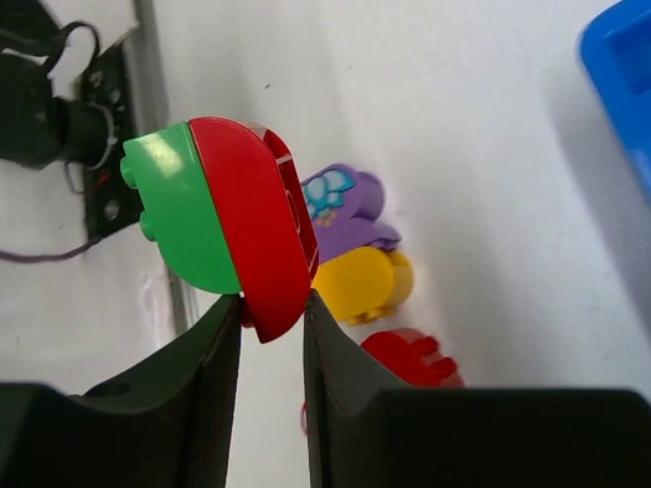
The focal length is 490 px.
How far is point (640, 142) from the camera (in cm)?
17.3
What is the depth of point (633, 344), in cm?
24.0
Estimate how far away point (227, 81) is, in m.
0.422
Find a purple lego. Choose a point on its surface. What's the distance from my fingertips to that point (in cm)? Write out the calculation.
Where the fingertips would meet: at (273, 300), depth ≈ 14.9 cm
Purple lego: at (345, 198), depth ≈ 30.8 cm
Forward = object depth - fingertip depth = 30.8 - 14.9 = 15.9 cm
Right of the fingertips ≈ 3.9 cm
Down from the fingertips ≈ -4.7 cm
Straight-line distance = √(forward² + right² + down²) = √(15.9² + 3.9² + (-4.7)²) = 17.0 cm
